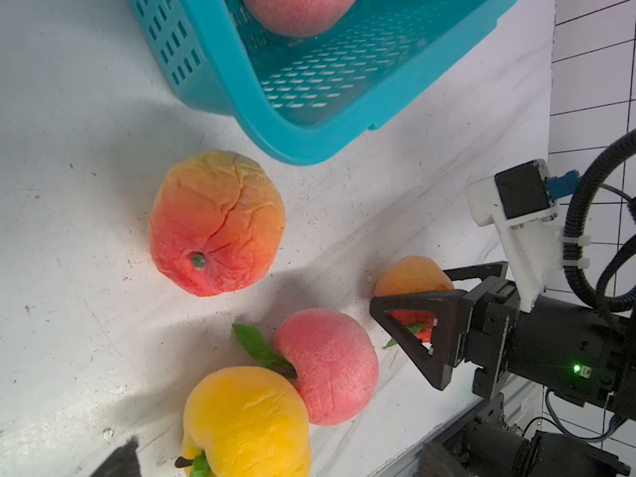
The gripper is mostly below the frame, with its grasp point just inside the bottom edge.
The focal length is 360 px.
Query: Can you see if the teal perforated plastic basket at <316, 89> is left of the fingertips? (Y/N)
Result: N.
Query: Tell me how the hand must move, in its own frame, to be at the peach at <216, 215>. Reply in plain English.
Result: Looks like 22 millimetres to the left, 30 millimetres up and 89 millimetres forward.
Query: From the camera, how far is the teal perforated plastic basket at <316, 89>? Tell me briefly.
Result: Roughly 176 millimetres from the viewpoint.
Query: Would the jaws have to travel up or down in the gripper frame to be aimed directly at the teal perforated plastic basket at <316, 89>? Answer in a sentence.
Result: In the gripper frame, the vertical direction toward the teal perforated plastic basket at <316, 89> is up.
